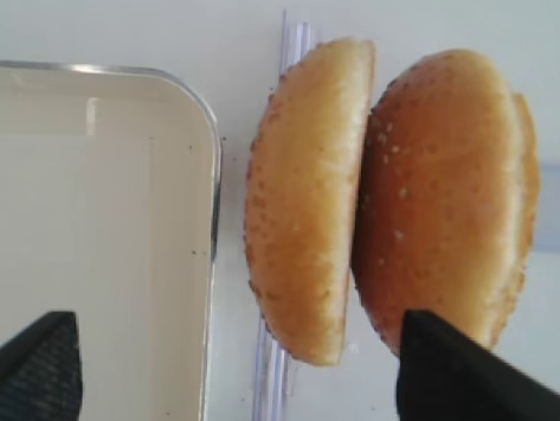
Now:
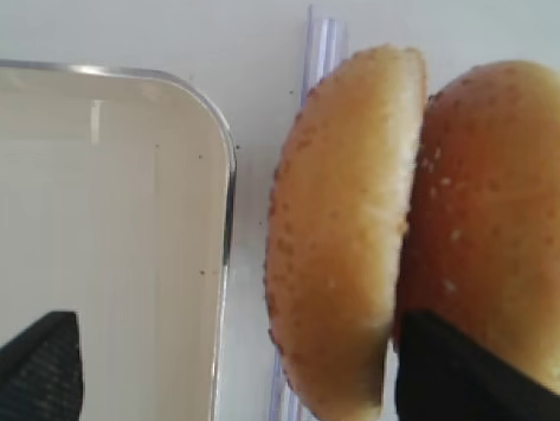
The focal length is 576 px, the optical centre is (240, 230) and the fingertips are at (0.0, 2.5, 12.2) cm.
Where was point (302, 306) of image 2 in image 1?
[273, 249]
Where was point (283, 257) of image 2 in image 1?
[258, 211]
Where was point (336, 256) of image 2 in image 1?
[299, 203]
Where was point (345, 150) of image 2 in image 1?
[305, 117]
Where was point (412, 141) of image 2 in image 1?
[361, 110]
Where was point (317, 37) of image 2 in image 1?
[293, 40]
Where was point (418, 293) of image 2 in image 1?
[376, 245]
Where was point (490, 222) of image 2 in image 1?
[429, 178]
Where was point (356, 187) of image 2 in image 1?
[315, 147]
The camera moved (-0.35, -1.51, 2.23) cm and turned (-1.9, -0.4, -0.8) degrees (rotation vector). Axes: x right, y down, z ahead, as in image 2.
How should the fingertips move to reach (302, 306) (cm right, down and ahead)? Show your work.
In image 1: (273, 249)
Lens distortion: small
With the camera's turn undone = (273, 249) rotated by (1.9, 0.4, 0.8) degrees = (277, 230)
Shift in y = 230 - 306 = -76 px
Pixels from centre = 230 - 230 = 0 px
Depth = (focal length * move down - pixels from centre * move ahead) / shift = (576 * (-1.51) - 0 * 2.23) / (-76) = (-869.76 - 0) / (-76) = -869.76 / (-76) = 11.4 cm
Right of the camera = (x - centre x) * depth / focal length = (302 - 240) * 11.4 / 576 = 1.2 cm
Down from the camera = (y - centre y) * depth / focal length = (306 - 230) * 11.4 / 576 = 1.5 cm
Offset = (right, down, depth) - fingertips = (1.2, 1.5, 11.4) - (0.0, 2.5, 12.2) = (1.2, -1.0, -0.8) cm
Between the fingers? maybe
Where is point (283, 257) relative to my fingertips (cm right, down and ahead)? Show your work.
In image 1: (258, 211)
Lens distortion: small
With the camera's turn undone = (258, 211) rotated by (1.9, 0.4, 0.8) degrees = (262, 192)
Shift in y = 192 - 257 = -65 px
Pixels from centre = 192 - 230 = -38 px
Depth = (focal length * move down - pixels from centre * move ahead) / shift = (576 * (-1.51) - (-38) * 2.23) / (-65) = (-869.76 - (-84.74)) / (-65) = -785.02 / (-65) = 12.1 cm
Right of the camera = (x - centre x) * depth / focal length = (283 - 240) * 12.1 / 576 = 0.9 cm
Down from the camera = (y - centre y) * depth / focal length = (257 - 230) * 12.1 / 576 = 0.6 cm
Offset = (right, down, depth) - fingertips = (0.9, 0.6, 12.1) - (0.0, 2.5, 12.2) = (0.9, -1.9, -0.1) cm
Between the fingers? no
